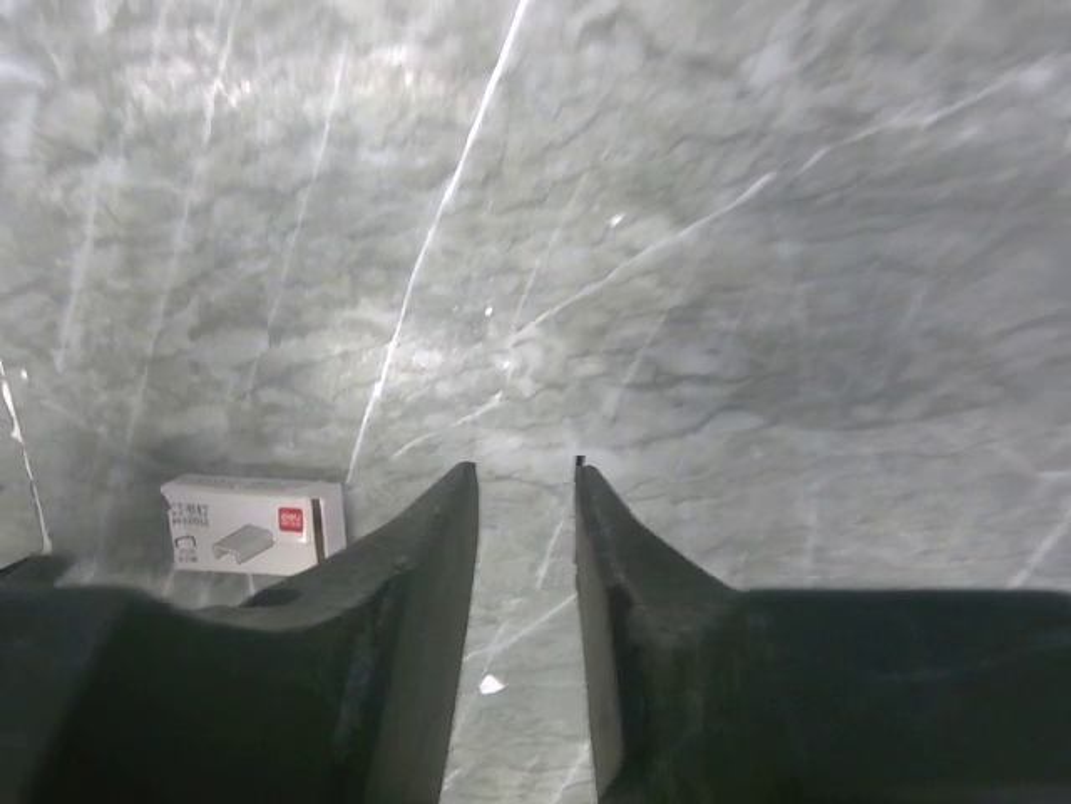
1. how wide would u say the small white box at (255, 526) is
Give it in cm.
3.2 centimetres.
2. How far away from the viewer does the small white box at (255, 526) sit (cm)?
22.1 centimetres.
